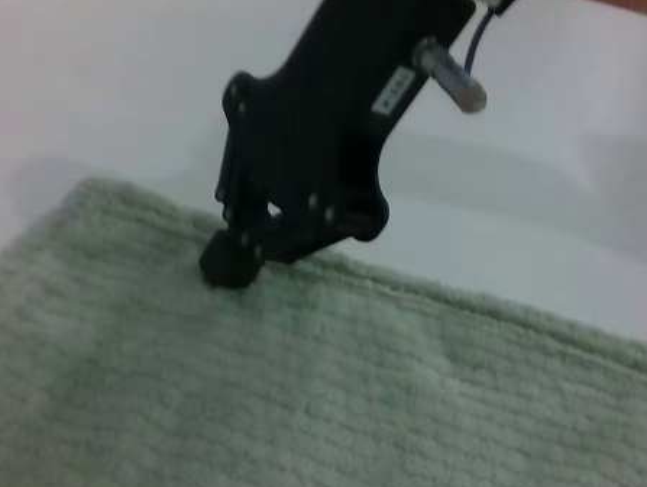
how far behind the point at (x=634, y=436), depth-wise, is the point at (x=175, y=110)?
~14.0 centimeters
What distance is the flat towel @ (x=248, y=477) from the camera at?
~28.8 centimeters
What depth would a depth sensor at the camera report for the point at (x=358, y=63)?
~30.2 centimeters
